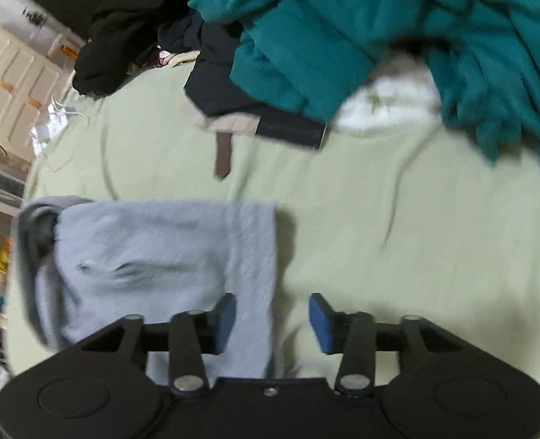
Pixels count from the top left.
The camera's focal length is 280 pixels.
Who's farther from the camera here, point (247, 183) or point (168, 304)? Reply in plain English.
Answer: In terms of distance to the camera, between point (247, 183) and point (168, 304) the larger belongs to point (247, 183).
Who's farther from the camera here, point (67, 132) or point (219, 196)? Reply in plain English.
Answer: In terms of distance to the camera, between point (67, 132) and point (219, 196) the larger belongs to point (67, 132).
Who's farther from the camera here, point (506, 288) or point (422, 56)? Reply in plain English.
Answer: In terms of distance to the camera, between point (506, 288) and point (422, 56) the larger belongs to point (422, 56).
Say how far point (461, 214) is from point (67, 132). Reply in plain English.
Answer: The Euclidean distance from point (461, 214) to point (67, 132) measures 85.4 centimeters.
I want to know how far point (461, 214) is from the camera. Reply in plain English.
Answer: Point (461, 214) has a depth from the camera of 22.0 centimeters.
